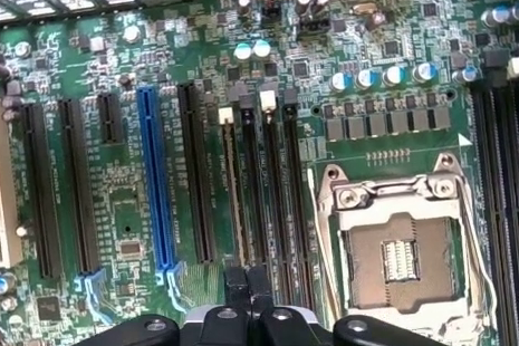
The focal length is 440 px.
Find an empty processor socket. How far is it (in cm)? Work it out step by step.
Location: (401, 258)
Edges: (325, 265), (480, 250)
Size in the image = sqrt((480 - 325)^2 + (265 - 250)^2) = 156 px
Real size: about 7.4 cm
Depth = focal length * real size / size in the image = 440 * 7.4 / 156 = 20.9 cm
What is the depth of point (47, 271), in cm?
22.2
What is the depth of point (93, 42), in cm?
22.5
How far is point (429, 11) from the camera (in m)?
0.215
